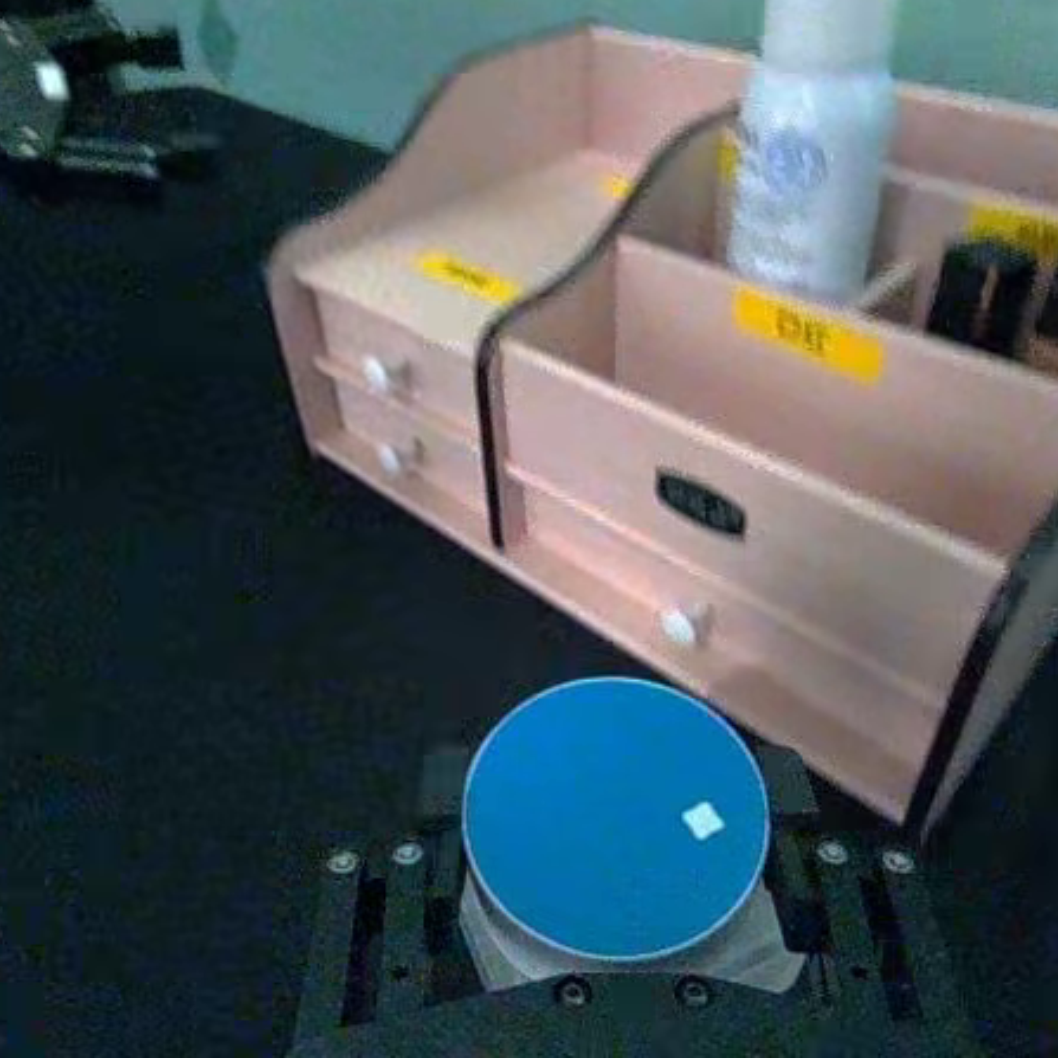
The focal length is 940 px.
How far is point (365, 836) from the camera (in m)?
0.26
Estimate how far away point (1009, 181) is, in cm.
32.5
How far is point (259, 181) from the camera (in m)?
0.65
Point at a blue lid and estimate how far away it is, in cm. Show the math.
Position in the image: (614, 796)
Edges: (465, 820), (768, 820)
Size in the image = 768 - 465 = 303 px
Actual size ≈ 4.5 cm
Distance = focal length × actual size / size in the image = 940 × 4.5 / 303 = 14.0 cm
